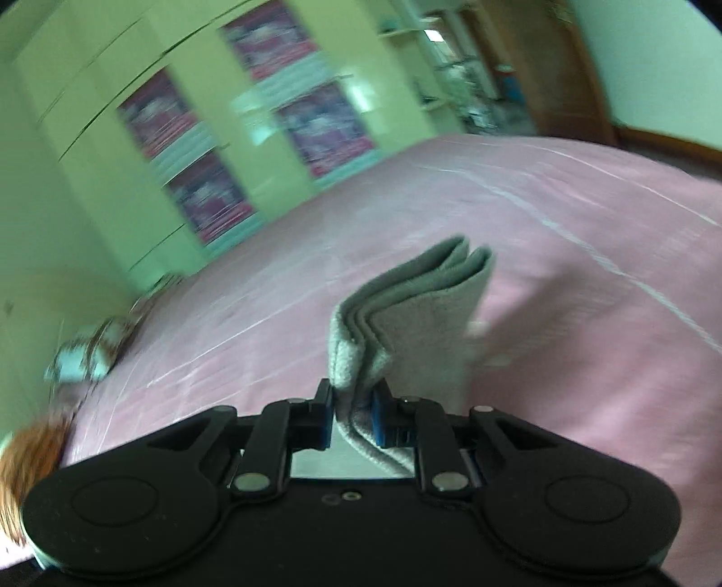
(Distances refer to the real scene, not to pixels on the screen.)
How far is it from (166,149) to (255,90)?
0.569m

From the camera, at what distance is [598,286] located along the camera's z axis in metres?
0.221

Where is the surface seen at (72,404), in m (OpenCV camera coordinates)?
(-0.890, 0.308, 0.749)

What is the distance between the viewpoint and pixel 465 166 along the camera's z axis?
60.7 centimetres

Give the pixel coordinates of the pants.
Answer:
(420,312)

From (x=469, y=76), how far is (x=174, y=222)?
3499mm

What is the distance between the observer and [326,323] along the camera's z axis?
41.2 centimetres

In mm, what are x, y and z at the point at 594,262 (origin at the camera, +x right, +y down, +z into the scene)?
(210, -39, 241)

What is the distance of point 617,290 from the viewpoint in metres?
0.206

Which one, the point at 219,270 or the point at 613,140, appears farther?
the point at 613,140

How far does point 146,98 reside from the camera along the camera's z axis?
1.291 m

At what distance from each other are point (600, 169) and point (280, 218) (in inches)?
42.49

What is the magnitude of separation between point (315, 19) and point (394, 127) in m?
0.743

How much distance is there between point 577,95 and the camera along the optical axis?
4.688 feet

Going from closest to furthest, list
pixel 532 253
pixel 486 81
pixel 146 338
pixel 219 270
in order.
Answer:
pixel 532 253 → pixel 146 338 → pixel 219 270 → pixel 486 81

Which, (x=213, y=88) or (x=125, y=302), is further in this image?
(x=125, y=302)

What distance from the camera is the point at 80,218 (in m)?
1.462

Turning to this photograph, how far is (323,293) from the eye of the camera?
0.484 meters
